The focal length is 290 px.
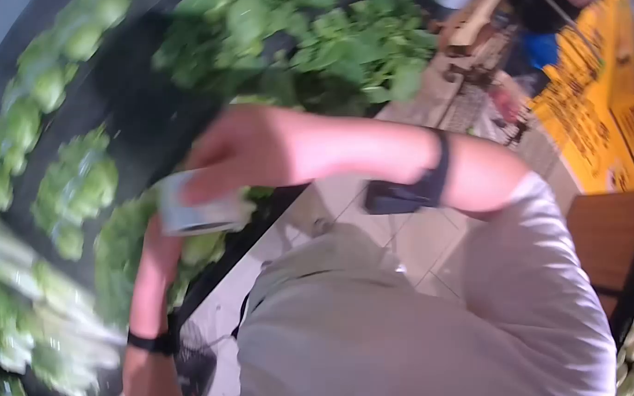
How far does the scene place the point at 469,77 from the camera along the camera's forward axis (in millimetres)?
1160

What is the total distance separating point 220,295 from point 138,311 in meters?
1.298

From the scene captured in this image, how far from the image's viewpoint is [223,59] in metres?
0.511

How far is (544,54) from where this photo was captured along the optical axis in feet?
2.859

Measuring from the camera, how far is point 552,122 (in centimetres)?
126.4

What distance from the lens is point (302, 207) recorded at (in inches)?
57.39

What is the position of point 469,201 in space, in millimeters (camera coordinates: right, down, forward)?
(147, 3, 250)

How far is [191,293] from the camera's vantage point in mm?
711

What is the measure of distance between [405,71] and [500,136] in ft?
2.529

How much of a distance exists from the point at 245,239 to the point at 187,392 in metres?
0.939

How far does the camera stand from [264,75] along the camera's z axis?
0.608 meters

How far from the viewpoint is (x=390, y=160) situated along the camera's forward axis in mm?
220

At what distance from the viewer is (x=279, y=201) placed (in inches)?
31.10

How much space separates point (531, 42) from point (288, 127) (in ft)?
4.533

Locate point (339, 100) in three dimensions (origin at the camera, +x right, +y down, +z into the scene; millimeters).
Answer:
(55, -251, 702)

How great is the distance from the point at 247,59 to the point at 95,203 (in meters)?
0.472

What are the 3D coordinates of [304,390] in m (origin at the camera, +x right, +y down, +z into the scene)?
(-0.015, 0.179, 0.222)

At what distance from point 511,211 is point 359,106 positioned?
567 mm
